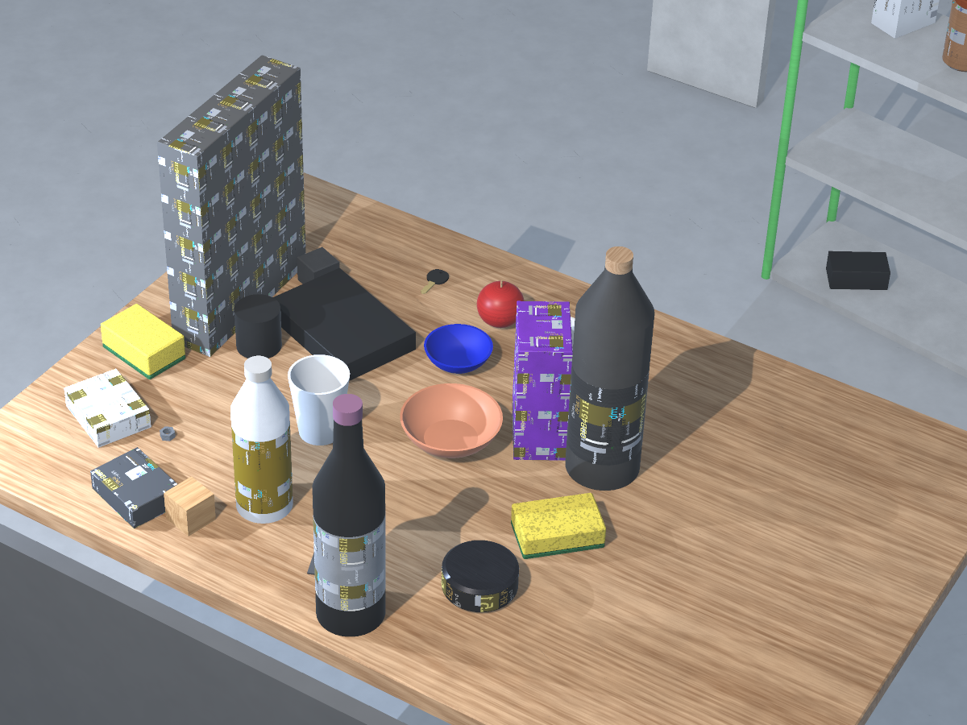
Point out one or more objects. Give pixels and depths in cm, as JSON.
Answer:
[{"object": "cup", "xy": [317, 395], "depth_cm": 261.9}, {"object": "cylinder", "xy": [258, 326], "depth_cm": 276.7}]

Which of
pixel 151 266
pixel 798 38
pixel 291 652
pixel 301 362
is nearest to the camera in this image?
pixel 301 362

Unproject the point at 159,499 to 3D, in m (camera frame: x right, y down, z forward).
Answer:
(-0.366, 0.156, 2.571)

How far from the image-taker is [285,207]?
2847mm

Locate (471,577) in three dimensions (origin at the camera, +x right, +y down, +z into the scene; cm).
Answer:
(-1.4, 23.5, 247.3)

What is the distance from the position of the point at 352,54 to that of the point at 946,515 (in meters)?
2.521

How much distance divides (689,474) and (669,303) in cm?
158.6

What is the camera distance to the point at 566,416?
8.629ft

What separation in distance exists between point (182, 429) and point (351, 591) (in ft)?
1.315

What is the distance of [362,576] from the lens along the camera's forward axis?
7.854 ft

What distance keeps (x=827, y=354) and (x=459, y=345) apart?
57.34 inches

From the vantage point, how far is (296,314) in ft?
9.266

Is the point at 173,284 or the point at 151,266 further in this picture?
the point at 151,266

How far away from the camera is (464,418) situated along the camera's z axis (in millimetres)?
2718

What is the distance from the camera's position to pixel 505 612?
2.483 meters

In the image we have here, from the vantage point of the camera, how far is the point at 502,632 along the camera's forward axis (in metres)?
2.460

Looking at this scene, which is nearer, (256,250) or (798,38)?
(256,250)

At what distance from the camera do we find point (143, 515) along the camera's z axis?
2566mm
